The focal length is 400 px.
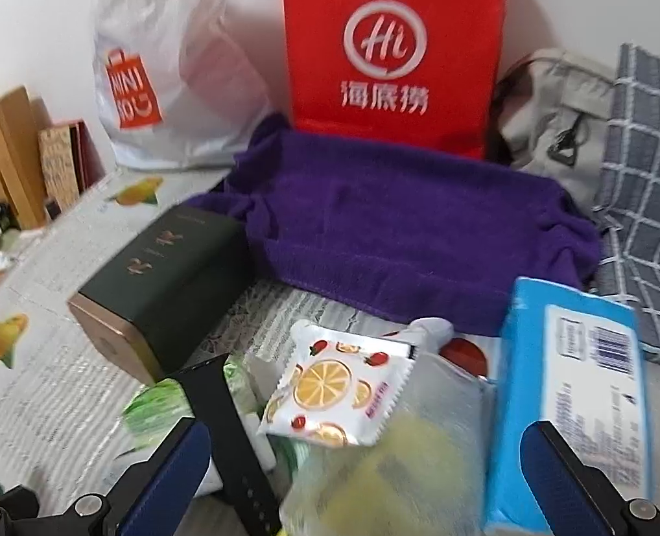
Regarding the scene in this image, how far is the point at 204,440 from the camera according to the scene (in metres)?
0.101

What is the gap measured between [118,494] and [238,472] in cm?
10.6

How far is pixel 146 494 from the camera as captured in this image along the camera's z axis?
0.069 metres

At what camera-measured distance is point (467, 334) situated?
0.893ft

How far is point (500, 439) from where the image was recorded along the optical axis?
0.161 meters

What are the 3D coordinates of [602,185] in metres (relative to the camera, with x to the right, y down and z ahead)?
(0.247, -0.084, 0.301)

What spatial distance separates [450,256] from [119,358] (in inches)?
10.59

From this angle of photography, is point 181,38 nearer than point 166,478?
No

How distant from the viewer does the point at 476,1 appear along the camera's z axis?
303mm

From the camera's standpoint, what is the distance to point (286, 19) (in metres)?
0.380

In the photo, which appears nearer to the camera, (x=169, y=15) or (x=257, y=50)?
(x=169, y=15)

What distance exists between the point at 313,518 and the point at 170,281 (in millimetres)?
166

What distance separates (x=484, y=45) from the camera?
329 mm

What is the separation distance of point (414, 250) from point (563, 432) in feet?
0.672

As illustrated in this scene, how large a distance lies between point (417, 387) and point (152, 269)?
0.598 ft

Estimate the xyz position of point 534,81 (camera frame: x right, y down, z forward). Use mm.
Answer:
(207, -202, 347)

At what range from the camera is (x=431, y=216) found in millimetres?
378

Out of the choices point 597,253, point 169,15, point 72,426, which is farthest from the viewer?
point 169,15

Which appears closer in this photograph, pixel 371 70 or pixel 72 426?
pixel 72 426

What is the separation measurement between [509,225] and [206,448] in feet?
1.152

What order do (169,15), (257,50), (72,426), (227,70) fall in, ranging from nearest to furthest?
(72,426) → (169,15) → (227,70) → (257,50)

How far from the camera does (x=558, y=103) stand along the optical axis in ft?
1.140

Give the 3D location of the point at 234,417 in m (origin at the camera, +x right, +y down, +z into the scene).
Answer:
(-0.046, 0.068, 0.173)
